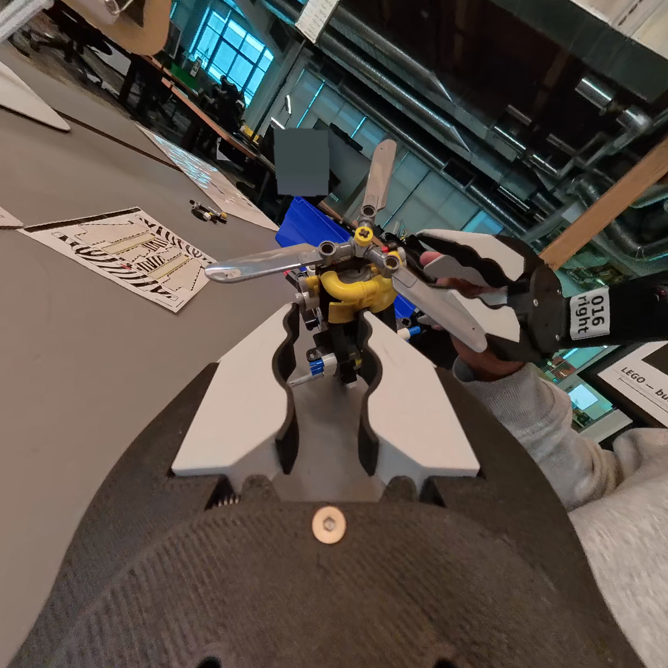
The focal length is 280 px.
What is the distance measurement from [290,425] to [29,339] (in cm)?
15.5

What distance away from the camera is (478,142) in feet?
14.699

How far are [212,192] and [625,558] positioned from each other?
70.9cm

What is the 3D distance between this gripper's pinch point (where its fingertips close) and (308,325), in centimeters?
1.8

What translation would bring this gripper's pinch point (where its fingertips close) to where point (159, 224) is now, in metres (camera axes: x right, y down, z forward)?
(-0.199, -0.111, 0.167)

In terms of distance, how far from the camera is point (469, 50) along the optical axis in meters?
3.427

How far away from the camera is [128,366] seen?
0.536 ft

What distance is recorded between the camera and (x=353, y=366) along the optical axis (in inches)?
6.94

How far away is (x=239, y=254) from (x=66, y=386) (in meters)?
0.311

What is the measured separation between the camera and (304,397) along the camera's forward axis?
0.253m

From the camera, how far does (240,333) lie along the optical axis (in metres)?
0.261

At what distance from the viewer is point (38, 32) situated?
3.133 m

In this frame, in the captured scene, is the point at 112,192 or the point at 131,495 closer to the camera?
the point at 131,495

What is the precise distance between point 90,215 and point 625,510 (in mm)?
471

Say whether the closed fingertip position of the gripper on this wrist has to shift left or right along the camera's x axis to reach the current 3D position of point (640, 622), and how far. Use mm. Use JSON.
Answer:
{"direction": "right", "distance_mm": 154}

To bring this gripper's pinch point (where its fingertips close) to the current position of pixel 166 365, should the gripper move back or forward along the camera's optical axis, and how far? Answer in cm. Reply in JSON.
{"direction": "forward", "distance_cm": 2.8}

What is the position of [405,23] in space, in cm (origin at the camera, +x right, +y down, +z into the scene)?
(99.2, -430.7, 388.8)

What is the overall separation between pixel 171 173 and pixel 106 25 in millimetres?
204

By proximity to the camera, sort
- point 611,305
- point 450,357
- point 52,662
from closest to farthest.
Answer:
1. point 52,662
2. point 611,305
3. point 450,357

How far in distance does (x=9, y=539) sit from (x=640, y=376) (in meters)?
0.798

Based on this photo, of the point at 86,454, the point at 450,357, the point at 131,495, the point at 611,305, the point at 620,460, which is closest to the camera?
the point at 131,495

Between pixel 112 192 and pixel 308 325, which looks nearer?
pixel 308 325

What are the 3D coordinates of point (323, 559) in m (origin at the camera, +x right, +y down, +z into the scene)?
(-0.002, 0.037, 0.046)

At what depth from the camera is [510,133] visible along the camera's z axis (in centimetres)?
374.6

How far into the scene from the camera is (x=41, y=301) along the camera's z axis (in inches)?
6.21

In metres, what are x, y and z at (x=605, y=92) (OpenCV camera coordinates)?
(1.985, -1.766, 2.052)

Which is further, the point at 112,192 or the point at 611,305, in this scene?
the point at 112,192
